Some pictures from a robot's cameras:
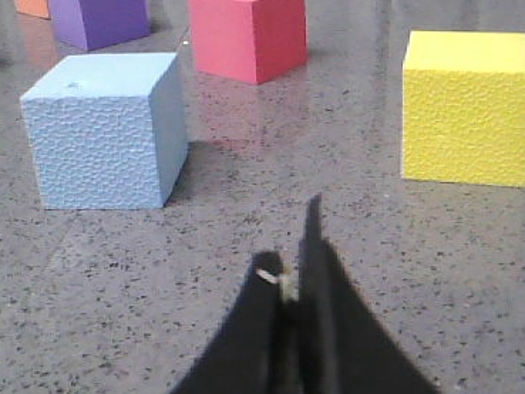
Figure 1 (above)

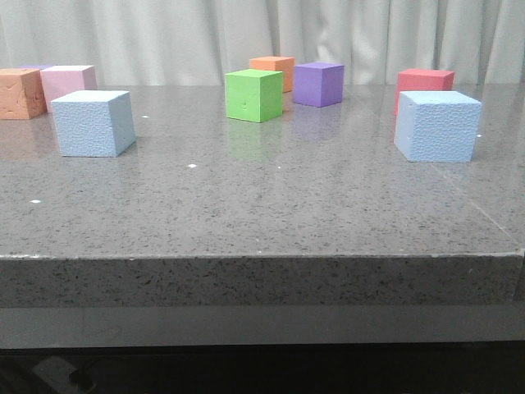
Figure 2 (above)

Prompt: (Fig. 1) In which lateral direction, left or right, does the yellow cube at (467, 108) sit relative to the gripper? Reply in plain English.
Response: The side of the gripper that the yellow cube at (467, 108) is on is the right.

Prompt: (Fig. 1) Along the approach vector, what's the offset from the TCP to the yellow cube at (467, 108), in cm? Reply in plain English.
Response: Depth-wise, along the approach, the yellow cube at (467, 108) lies in front of the fingers by 21.2 cm.

